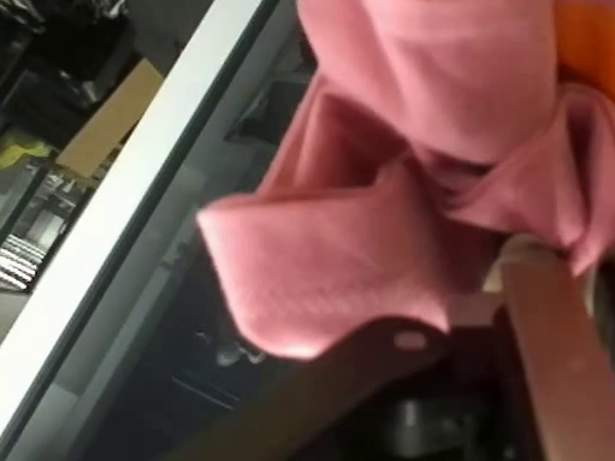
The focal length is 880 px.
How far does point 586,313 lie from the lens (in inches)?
4.55

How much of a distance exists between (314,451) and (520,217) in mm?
55

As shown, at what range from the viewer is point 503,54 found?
124 mm

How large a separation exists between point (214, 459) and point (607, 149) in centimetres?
7.4

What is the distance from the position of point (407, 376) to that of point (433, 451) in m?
0.015

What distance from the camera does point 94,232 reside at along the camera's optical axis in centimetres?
199.9

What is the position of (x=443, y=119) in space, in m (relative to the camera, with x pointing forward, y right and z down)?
(0.130, 0.020, -0.017)

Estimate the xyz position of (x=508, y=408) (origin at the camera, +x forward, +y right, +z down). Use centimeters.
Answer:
(10.0, 2.3, 2.0)

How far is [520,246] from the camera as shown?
0.139 metres

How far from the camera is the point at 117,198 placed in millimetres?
2010

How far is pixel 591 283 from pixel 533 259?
0.45 inches

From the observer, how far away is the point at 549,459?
87 mm

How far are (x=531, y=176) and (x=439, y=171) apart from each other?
1.5 cm

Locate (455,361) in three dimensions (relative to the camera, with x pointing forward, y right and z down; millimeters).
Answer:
(120, 20, 18)

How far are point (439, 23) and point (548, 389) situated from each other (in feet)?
0.175

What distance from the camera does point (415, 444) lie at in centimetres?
11.9

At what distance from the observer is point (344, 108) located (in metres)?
0.142

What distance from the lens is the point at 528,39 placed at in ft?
0.406
